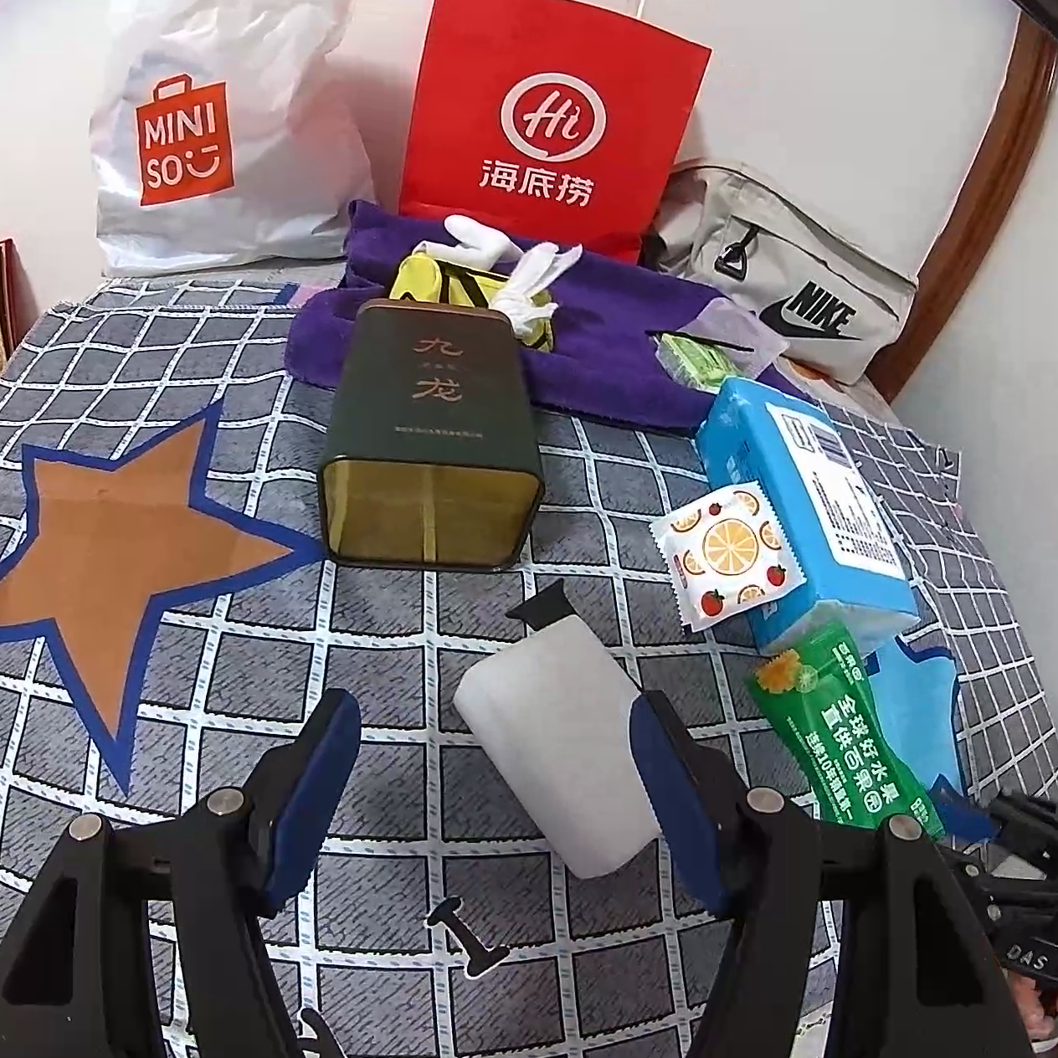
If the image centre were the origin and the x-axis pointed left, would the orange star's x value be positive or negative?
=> positive
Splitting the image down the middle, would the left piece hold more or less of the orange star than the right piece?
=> more
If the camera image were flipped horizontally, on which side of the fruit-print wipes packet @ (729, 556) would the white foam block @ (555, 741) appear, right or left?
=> right
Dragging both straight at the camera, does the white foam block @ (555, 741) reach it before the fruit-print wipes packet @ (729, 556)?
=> yes
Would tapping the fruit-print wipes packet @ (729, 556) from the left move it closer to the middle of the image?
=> no
